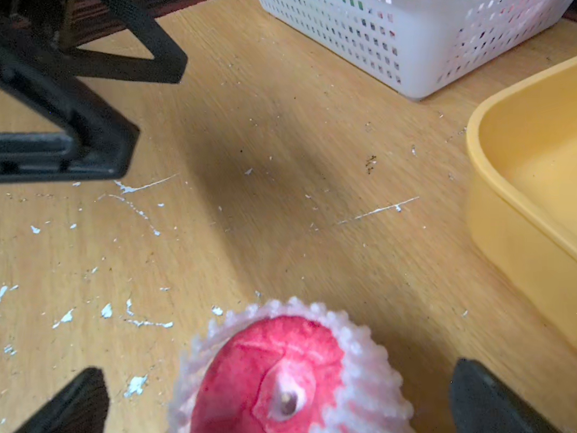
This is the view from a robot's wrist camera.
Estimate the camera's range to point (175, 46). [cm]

~17.1 centimeters

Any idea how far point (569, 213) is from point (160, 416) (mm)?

~250 millimeters

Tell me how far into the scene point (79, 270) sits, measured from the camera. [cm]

~24.4 centimeters

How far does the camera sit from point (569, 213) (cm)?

~22.2 centimeters

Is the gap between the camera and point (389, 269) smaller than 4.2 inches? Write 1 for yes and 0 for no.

0

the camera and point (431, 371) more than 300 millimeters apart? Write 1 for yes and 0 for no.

0

